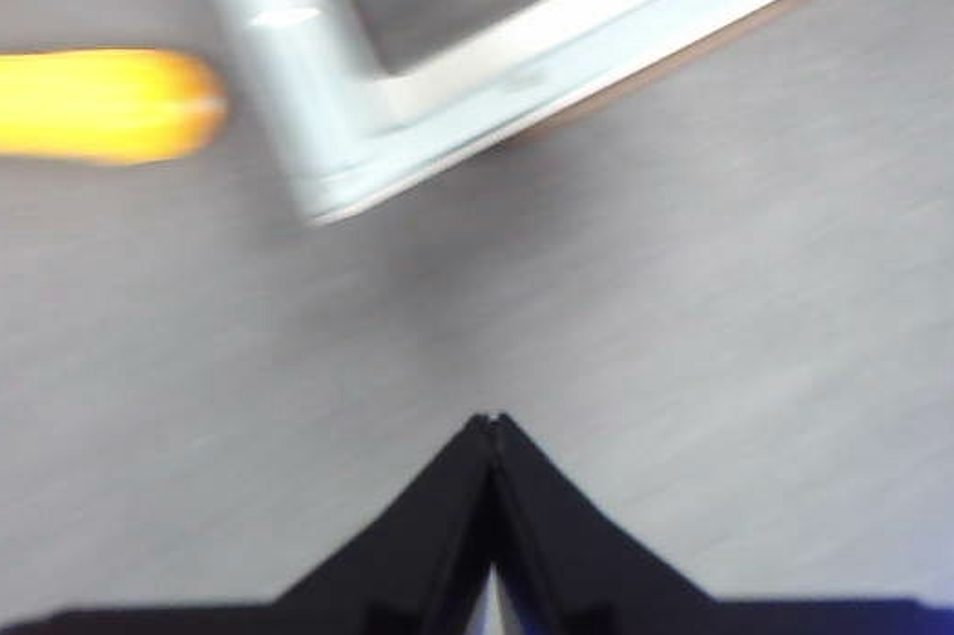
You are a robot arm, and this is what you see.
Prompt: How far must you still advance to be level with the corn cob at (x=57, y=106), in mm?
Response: 227 millimetres

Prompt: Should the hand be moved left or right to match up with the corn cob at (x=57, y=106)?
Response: left

